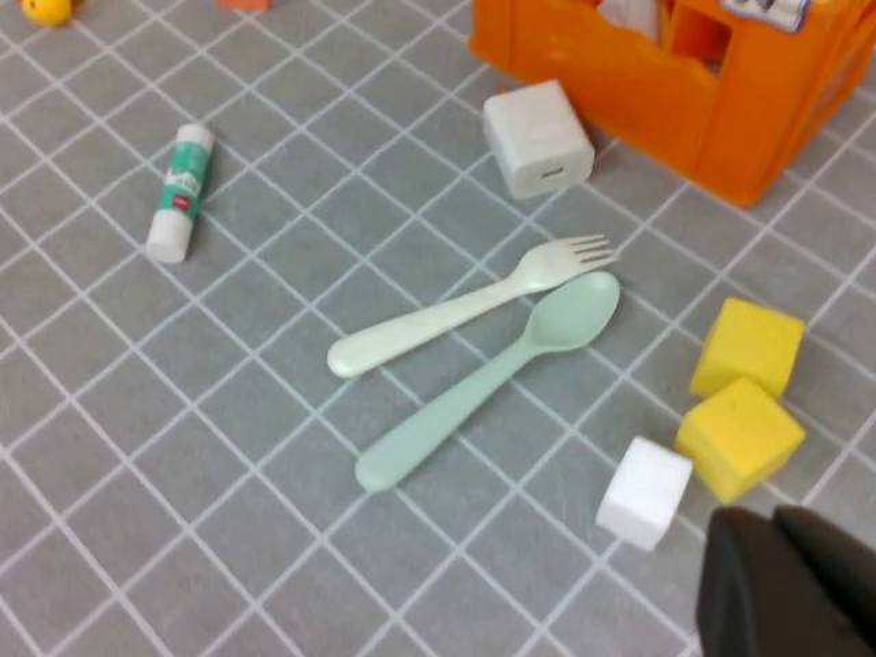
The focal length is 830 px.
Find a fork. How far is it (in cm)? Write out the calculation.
Pixel: (466, 310)
Endpoints: (327, 364), (606, 240)
Apparent size = sqrt((606 - 327)^2 + (364 - 240)^2) = 305 px
Actual size ≈ 16.2 cm
Depth = focal length * actual size / apparent size = 830 * 16.2 / 305 = 44.1 cm
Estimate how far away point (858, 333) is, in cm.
41.1
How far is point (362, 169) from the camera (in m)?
0.476
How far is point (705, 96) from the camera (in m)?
0.410
